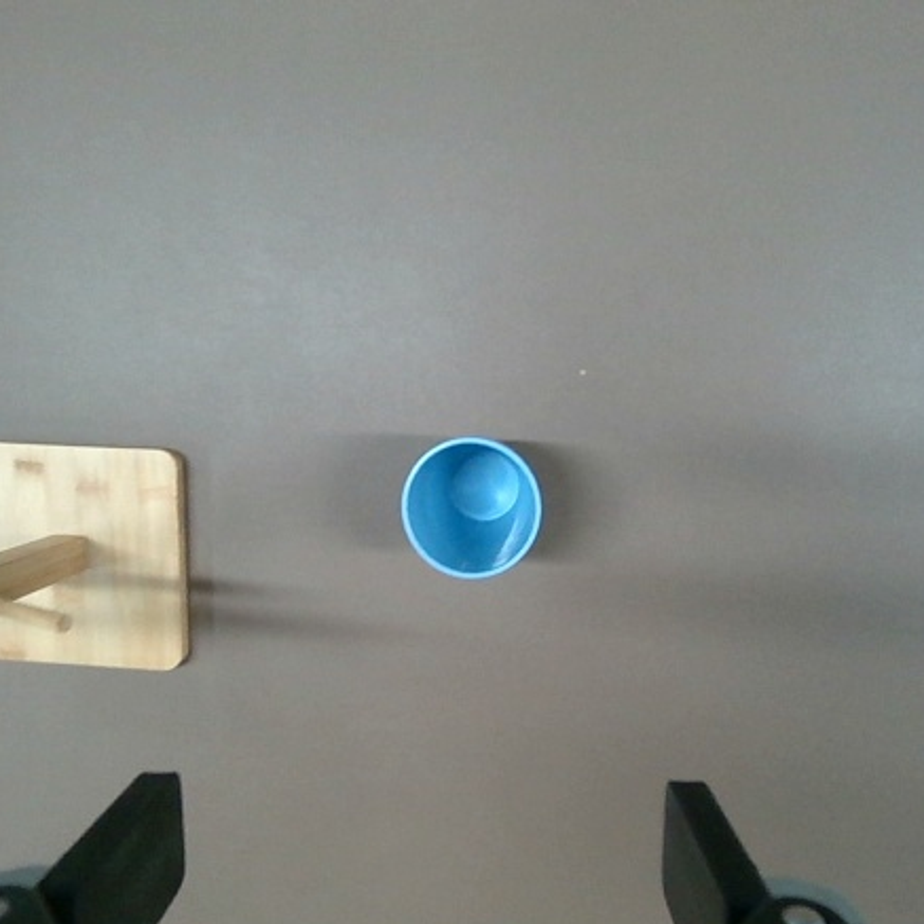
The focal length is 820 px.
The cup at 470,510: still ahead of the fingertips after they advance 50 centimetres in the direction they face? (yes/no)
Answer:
No
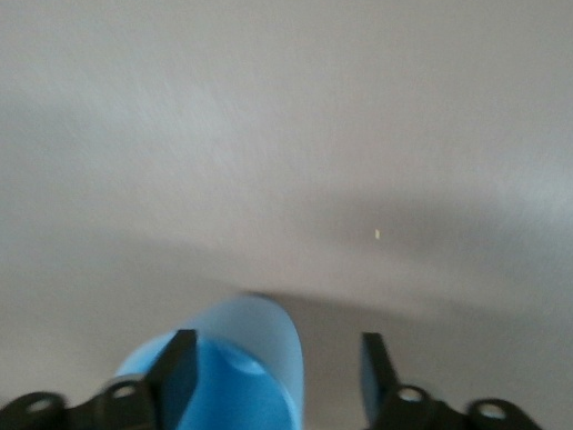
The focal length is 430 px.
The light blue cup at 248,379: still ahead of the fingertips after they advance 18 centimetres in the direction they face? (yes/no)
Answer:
No
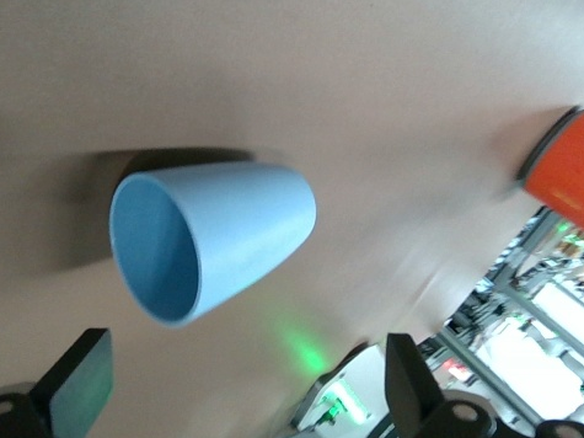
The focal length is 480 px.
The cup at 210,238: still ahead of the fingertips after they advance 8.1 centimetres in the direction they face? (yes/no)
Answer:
No
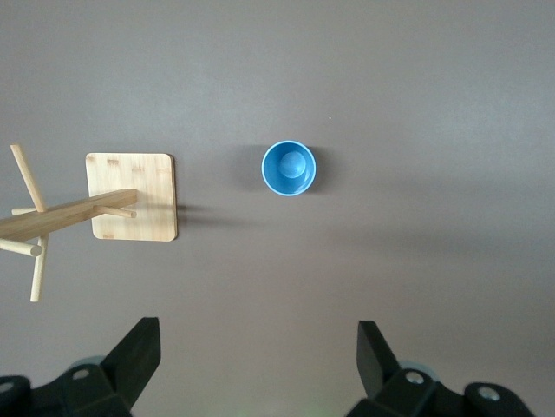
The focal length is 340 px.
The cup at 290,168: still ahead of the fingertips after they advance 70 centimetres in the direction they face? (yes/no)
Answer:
No
